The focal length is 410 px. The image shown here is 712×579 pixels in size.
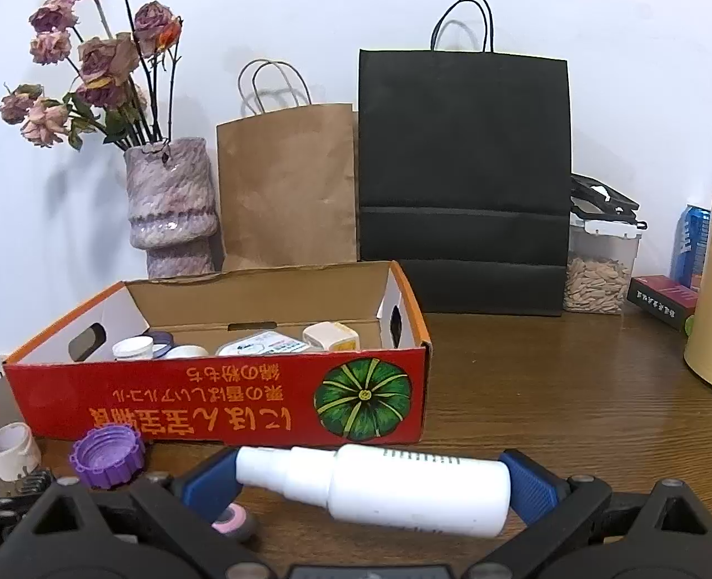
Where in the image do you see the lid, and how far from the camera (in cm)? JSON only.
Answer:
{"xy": [106, 453], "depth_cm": 21.6}

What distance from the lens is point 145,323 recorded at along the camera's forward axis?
46.3 cm

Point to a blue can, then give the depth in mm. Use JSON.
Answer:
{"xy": [691, 243], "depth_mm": 481}

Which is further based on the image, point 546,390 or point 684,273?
point 684,273

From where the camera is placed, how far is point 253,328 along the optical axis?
457mm

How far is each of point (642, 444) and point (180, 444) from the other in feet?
1.089

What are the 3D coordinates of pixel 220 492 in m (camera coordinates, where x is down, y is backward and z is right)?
(0.057, -0.104, -0.040)

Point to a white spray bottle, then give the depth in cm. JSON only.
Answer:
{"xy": [386, 487], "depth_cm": 10.9}

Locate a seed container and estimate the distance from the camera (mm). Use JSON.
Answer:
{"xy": [600, 265], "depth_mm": 462}

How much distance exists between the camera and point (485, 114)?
435 millimetres

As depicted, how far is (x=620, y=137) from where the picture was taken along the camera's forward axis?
19.73 inches

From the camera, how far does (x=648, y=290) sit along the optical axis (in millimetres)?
472

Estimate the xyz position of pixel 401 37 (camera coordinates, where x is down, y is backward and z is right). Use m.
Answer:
(-0.368, -0.514, 0.061)

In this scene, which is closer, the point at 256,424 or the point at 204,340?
the point at 256,424

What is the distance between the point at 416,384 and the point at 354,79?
47.5 centimetres

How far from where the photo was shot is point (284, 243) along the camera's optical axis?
1.796 ft

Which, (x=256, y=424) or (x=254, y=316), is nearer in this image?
(x=256, y=424)

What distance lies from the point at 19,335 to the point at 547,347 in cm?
113.3

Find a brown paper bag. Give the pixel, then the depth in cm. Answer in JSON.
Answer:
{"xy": [287, 186], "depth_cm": 53.4}

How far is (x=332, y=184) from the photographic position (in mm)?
526

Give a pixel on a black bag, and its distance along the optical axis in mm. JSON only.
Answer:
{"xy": [464, 181], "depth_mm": 459}

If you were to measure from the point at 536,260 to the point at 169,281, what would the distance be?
0.432m

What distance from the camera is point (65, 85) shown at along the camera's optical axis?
1.940 ft
